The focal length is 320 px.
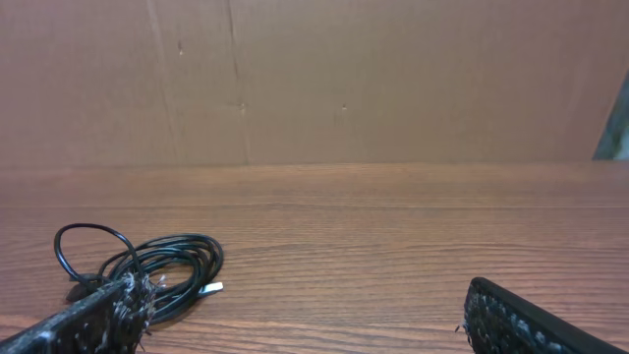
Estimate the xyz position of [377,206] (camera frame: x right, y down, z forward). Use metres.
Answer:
(0.101, 0.048, 0.484)

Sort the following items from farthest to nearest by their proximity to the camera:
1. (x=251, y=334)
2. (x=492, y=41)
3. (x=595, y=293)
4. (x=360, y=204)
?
(x=492, y=41) → (x=360, y=204) → (x=595, y=293) → (x=251, y=334)

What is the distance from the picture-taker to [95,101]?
617 mm

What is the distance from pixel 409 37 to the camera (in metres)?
0.534

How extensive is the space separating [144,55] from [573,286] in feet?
2.322

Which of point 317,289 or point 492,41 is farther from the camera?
point 492,41

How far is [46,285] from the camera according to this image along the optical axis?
361 millimetres

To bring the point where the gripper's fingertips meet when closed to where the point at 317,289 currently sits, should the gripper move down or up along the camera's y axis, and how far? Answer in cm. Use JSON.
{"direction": "down", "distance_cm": 8.7}

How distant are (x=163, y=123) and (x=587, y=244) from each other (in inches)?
27.57

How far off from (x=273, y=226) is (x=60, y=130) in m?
0.528

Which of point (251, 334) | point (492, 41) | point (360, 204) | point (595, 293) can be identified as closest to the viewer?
point (251, 334)

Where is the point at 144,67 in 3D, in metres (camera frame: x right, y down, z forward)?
(-0.307, -0.199, 0.583)

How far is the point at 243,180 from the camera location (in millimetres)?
586

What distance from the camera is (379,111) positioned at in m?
0.590

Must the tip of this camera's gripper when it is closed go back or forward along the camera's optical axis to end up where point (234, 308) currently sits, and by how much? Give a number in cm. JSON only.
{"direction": "forward", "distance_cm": 22.7}

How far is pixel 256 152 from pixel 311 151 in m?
0.111

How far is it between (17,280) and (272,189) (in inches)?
13.67

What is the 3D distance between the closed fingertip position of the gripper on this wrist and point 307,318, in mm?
236

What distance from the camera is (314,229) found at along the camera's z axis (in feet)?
1.437

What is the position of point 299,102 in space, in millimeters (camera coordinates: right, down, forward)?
(-23, -135, 594)

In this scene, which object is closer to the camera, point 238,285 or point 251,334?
point 251,334

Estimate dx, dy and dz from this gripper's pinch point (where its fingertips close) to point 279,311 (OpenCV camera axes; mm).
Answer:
(-32, 100, 221)

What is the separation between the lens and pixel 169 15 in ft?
1.783

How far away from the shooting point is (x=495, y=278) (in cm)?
34.1

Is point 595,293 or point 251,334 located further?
point 595,293

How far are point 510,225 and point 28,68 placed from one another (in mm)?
866

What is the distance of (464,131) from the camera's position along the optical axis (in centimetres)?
59.6
